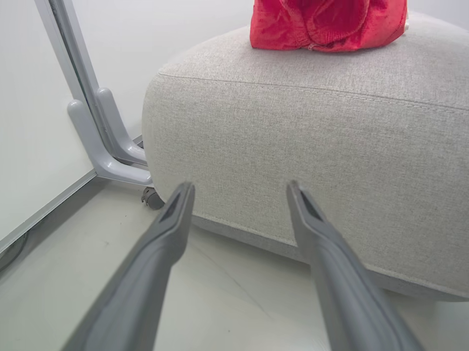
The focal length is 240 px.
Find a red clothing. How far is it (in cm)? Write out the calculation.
Position in the image: (326, 25)
Opposite edges: (250, 26), (405, 26)
Size in the image = 405 - 250 = 155 px
Physical size ≈ 17.6 cm
Distance = focal length · physical size / size in the image = 240 · 17.6 / 155 = 27.3 cm
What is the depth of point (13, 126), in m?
0.40
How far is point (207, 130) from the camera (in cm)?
29.6
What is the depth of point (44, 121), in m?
0.44
